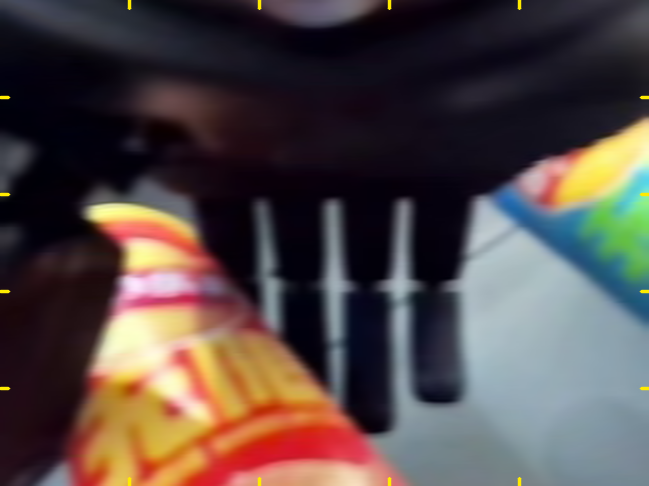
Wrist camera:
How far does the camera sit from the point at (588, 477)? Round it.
8 inches
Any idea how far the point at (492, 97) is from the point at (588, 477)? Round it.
9 inches
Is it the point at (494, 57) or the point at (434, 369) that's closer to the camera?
the point at (494, 57)
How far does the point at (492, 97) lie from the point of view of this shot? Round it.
2 inches
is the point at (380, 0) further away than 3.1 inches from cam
no
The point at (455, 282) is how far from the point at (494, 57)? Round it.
3 inches
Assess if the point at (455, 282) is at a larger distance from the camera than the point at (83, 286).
yes
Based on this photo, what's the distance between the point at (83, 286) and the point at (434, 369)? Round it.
3 inches
